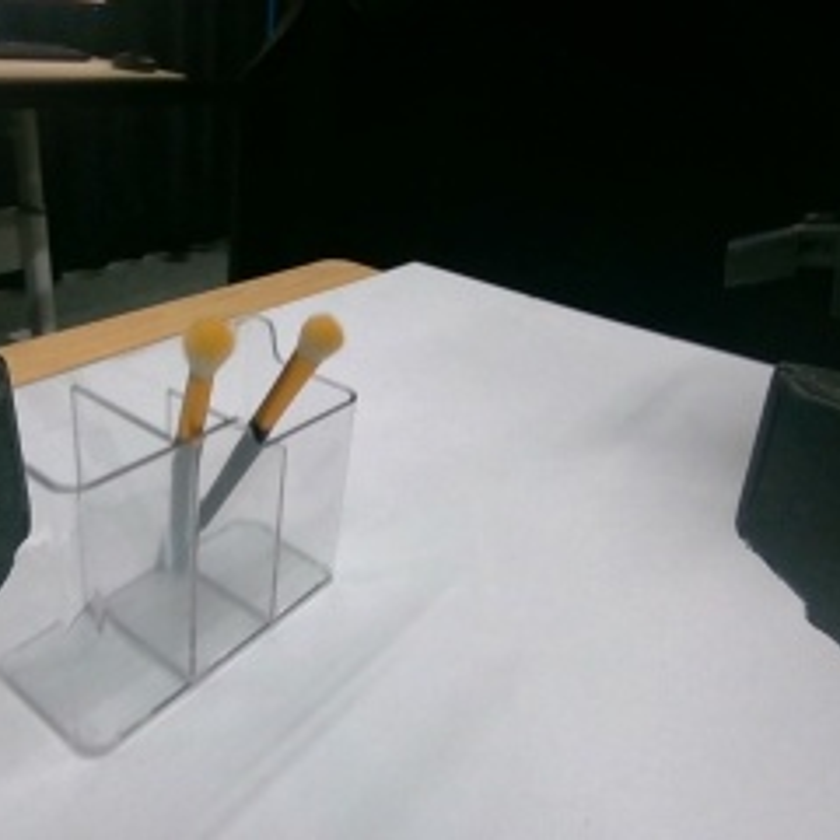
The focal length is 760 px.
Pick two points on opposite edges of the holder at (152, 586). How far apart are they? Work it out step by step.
True size ≈ 10.9 cm
Opposite edges: (70, 395), (253, 634)
Size in pixels = sqrt((253 - 70)^2 + (634 - 395)^2) = 301 px
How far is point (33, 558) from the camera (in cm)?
21.6
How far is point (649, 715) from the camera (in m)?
0.272
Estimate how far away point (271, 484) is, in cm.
25.8
